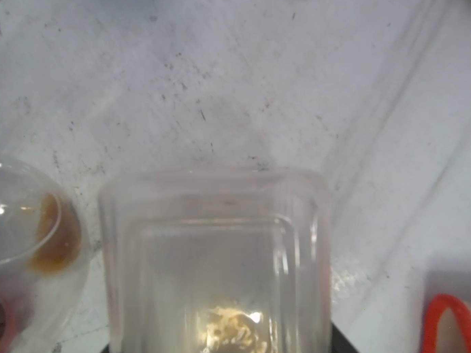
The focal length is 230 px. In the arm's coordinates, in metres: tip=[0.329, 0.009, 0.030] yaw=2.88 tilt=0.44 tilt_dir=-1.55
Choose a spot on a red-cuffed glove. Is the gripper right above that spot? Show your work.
Red-cuffed glove: at (455, 339)
Where the gripper would land: (228, 294)
Gap right in the picture ≈ 0.091 m
Gap up in the picture ≈ -0.007 m
Picture right, in the arm's axes = (cos(yaw), sin(yaw)) = (cos(2.88), sin(2.88)) = (-0.966, 0.259)
Picture up, in the arm's axes = (-sin(yaw), cos(yaw)) = (-0.259, -0.966)
Move = gap right × picture right + gap up × picture up = 0.091 × (-0.966, 0.259) + (-0.007) × (-0.259, -0.966) = (-0.086, 0.030) m
Goal = tip + move = (0.329, 0.009) + (-0.086, 0.030) = (0.243, 0.039) m
Length of the move = √((-0.086)² + 0.030²) = 0.091 m
Lined up (within 0.02 m)? 0.091 ≥ 0.02, so no
